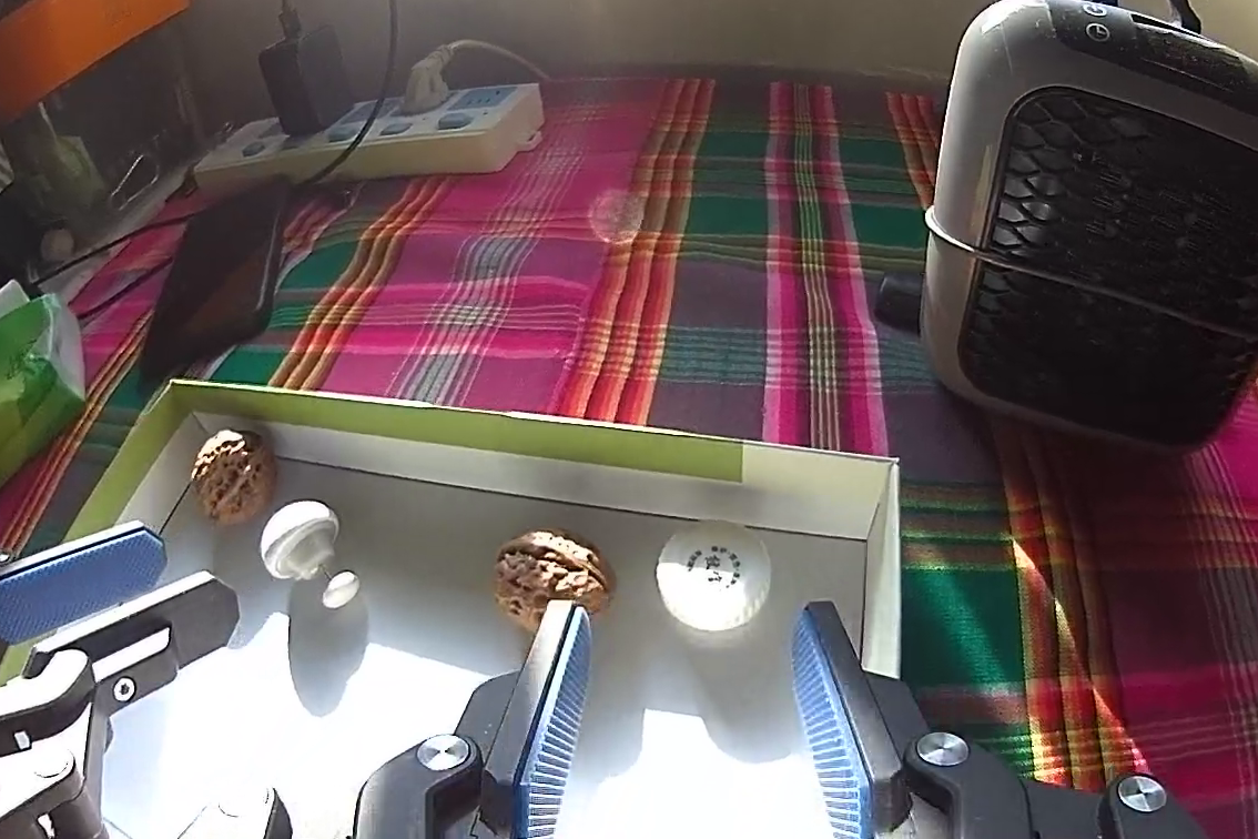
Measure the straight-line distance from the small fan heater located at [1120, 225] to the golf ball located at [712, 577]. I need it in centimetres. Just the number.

13.9

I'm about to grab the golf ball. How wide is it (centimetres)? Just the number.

2.7

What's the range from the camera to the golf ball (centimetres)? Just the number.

15.8

